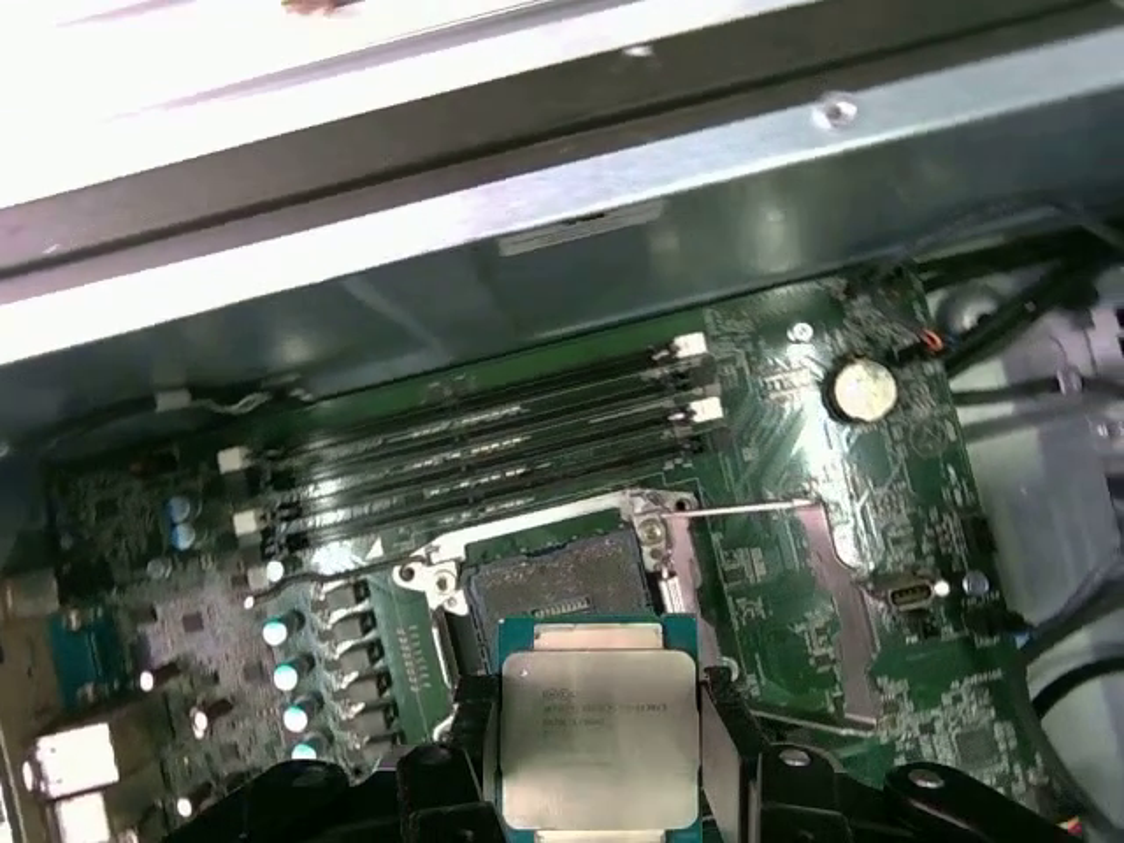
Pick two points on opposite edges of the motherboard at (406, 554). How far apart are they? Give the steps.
Real size ≈ 30.0 cm
Edges: (57, 564), (989, 539)
Size in the image = sqrt((989 - 57)^2 + (564 - 539)^2) = 932 px
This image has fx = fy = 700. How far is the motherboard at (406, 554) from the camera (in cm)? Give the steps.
Distance from the camera = focal length * real size / size in the image = 700 * 30.0 / 932 = 22.5 cm
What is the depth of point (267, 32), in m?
0.251
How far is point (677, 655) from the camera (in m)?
0.150
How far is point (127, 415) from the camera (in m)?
0.183
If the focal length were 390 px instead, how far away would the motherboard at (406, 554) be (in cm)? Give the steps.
Distance from the camera = focal length * real size / size in the image = 390 * 30.0 / 932 = 12.6 cm
